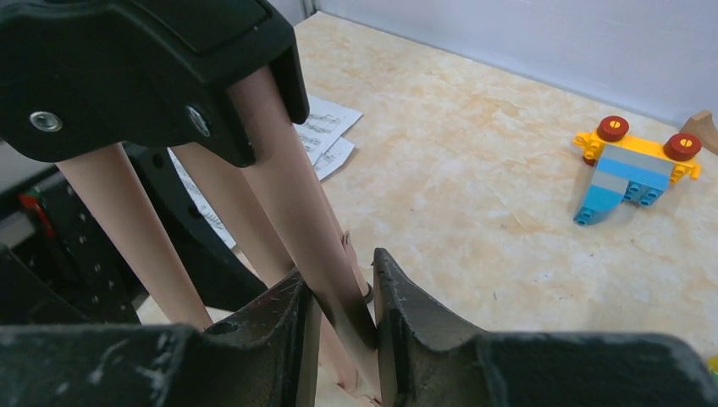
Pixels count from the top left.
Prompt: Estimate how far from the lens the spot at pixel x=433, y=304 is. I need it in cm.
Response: 9.1

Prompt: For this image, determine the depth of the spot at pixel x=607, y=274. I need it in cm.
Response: 35.1

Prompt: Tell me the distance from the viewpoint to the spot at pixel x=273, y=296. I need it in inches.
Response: 3.7

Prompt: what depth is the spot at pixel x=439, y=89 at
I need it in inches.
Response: 21.8

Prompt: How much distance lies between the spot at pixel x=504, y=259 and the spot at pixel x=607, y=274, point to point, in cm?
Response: 9.6

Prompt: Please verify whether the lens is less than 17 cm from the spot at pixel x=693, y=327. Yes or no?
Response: No

